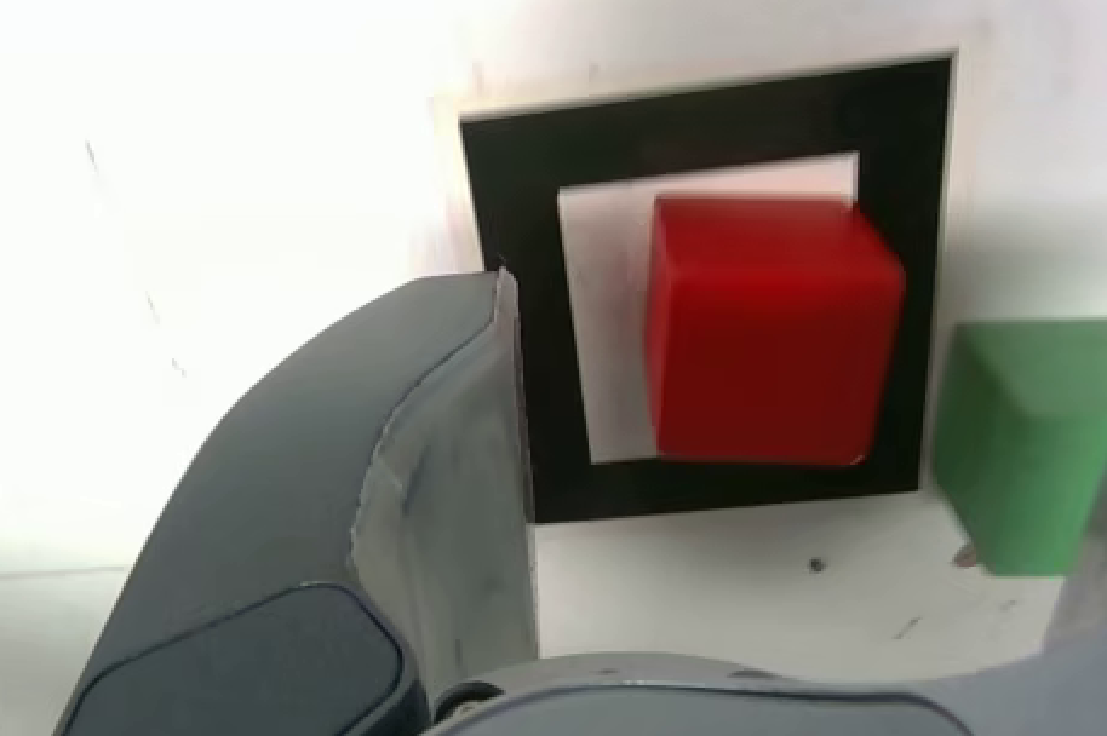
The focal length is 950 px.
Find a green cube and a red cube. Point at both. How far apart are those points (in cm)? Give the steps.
Green cube: pixel (1045, 427), depth ≈ 17.7 cm
Red cube: pixel (766, 328), depth ≈ 16.9 cm
Offset in the image plane ≈ 5.8 cm
Depth offset = 17.7 - 16.9 = 0.8 cm
Total distance = √(offset in the image plane² + depth offset²) = √(5.8² + 0.8²) = 5.9 cm
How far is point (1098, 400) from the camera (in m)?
0.180
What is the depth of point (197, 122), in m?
0.196
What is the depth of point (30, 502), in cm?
25.0
